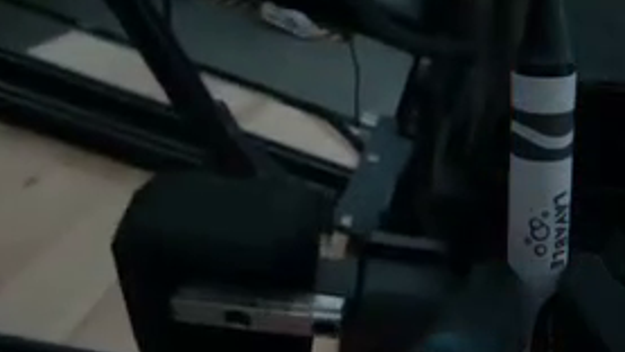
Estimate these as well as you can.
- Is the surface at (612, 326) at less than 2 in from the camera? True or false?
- false
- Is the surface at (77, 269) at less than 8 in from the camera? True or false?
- false
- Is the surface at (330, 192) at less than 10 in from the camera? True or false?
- false
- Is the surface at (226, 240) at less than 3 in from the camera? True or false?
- false
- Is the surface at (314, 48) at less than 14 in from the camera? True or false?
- false
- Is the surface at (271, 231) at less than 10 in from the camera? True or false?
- true
